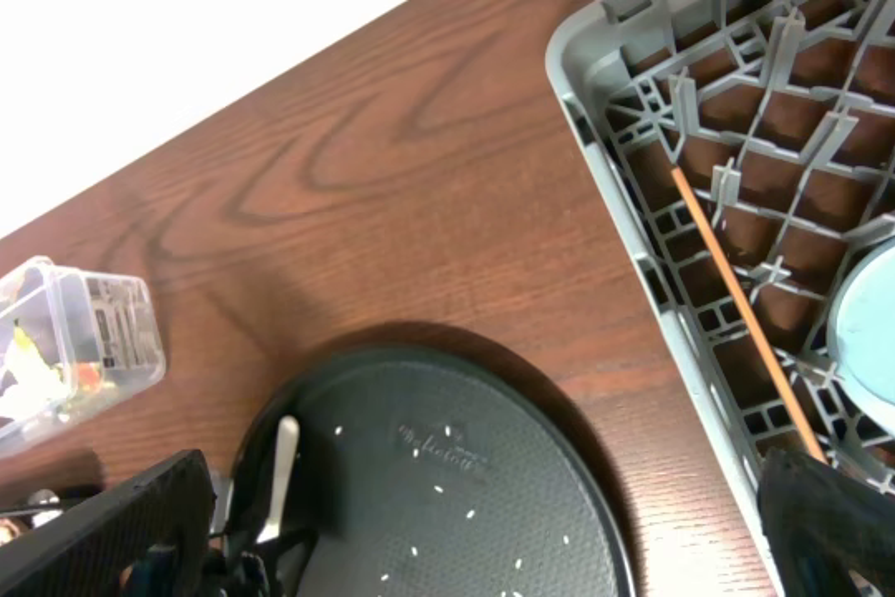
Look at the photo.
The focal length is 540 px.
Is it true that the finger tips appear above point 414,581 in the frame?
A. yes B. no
A
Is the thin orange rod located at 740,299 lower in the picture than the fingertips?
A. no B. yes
A
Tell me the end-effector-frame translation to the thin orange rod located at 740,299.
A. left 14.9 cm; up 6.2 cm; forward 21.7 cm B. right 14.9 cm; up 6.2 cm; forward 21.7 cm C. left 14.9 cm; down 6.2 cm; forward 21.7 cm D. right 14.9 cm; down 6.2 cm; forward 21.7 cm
D
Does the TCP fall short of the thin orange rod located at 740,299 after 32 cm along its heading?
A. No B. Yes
A
